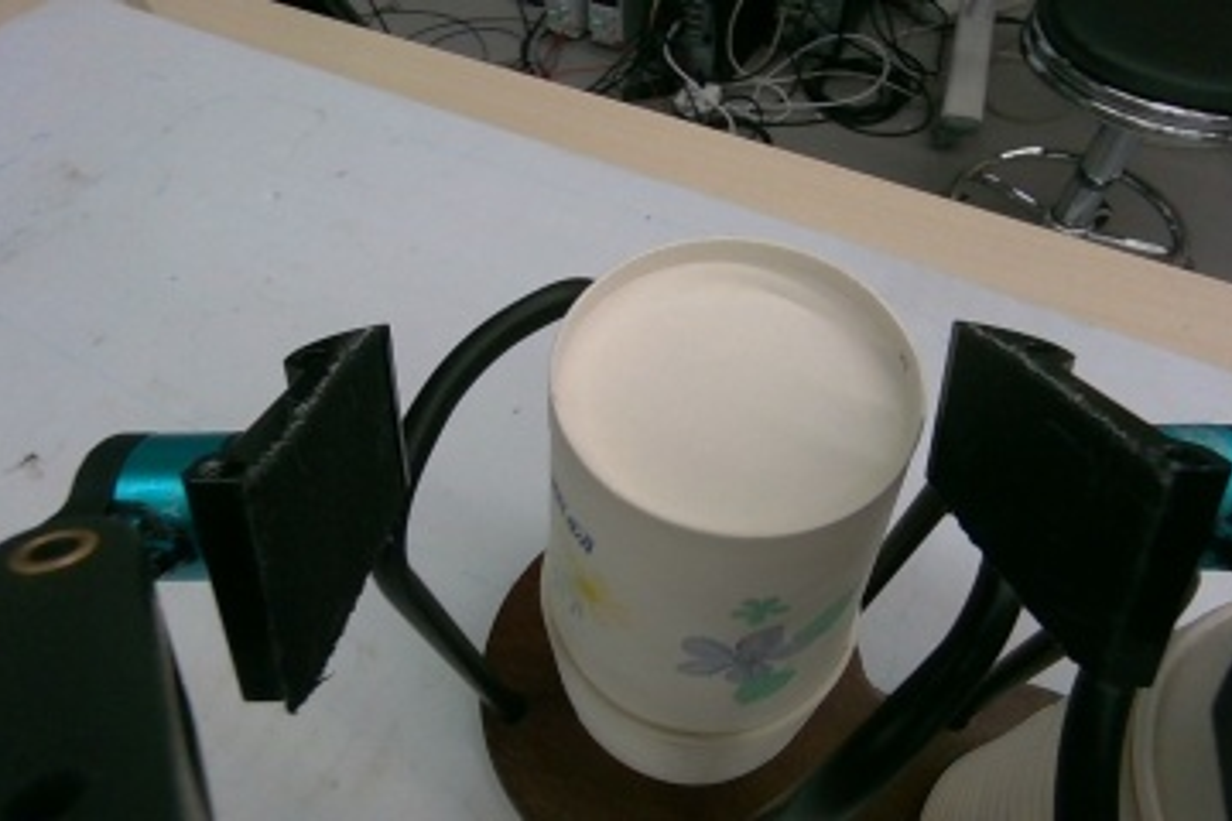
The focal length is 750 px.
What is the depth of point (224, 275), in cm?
32.4
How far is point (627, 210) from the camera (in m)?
0.34
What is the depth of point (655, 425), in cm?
10.9
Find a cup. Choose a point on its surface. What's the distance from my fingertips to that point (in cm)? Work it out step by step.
Where the fingertips would meet: at (667, 453), depth ≈ 11.2 cm
Cup: at (737, 401), depth ≈ 11.1 cm
Ahead = object depth - fingertip depth = 11.1 - 11.2 = -0.1 cm
Right of the fingertips ≈ 1.0 cm
Down from the fingertips ≈ -0.8 cm
Distance = √(ahead² + right² + down²) = √((-0.1)² + 1.0² + (-0.8)²) = 1.3 cm
